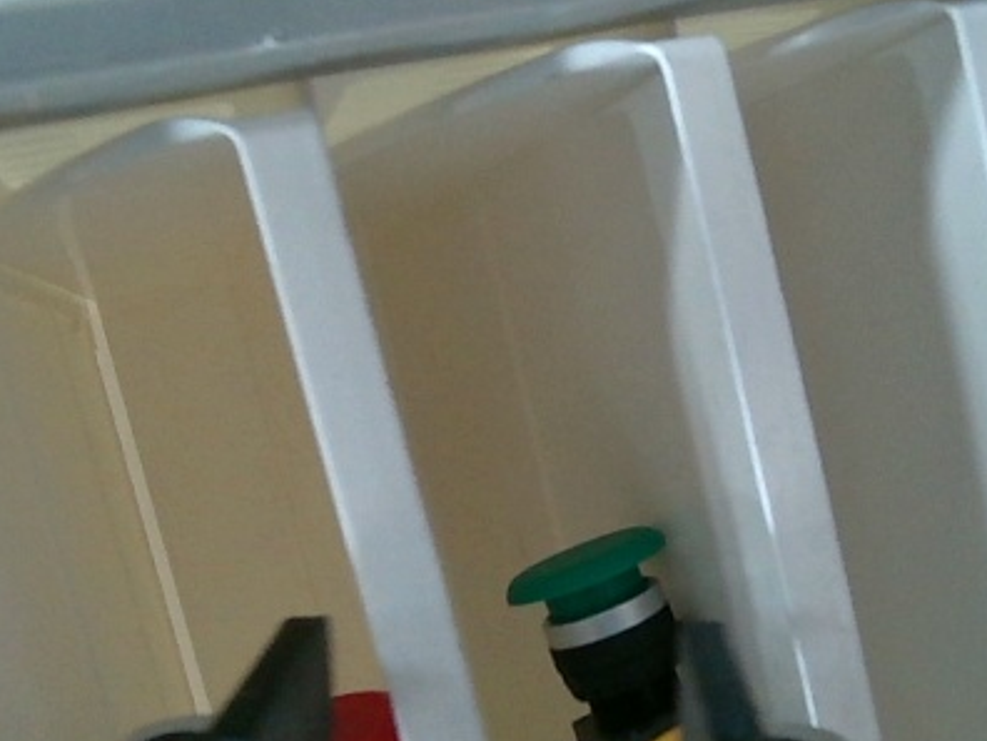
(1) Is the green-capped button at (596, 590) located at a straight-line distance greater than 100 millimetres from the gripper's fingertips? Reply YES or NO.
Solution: NO.
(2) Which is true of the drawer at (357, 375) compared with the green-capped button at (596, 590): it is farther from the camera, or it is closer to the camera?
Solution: closer
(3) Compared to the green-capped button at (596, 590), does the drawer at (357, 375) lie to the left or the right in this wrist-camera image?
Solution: left
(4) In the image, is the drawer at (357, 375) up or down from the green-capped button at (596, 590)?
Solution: up
